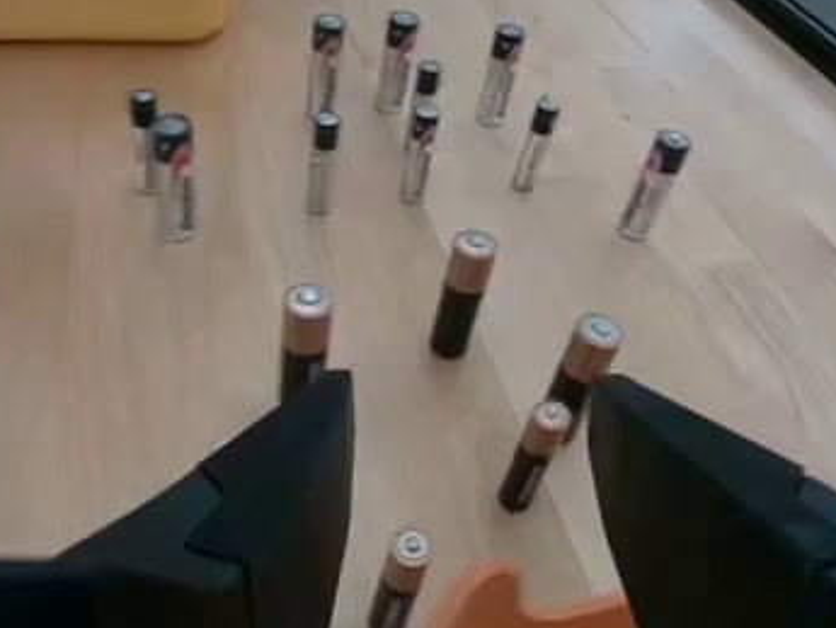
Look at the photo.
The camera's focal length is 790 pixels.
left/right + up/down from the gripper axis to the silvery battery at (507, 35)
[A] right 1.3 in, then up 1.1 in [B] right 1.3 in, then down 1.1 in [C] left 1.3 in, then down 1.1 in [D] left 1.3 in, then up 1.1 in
A
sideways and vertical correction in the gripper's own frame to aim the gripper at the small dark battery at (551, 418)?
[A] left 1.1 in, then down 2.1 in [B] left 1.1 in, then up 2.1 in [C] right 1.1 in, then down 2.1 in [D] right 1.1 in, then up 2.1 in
C
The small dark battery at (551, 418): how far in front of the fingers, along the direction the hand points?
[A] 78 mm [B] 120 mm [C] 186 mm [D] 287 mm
A
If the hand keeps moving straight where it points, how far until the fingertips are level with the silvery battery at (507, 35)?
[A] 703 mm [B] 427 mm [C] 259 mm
C
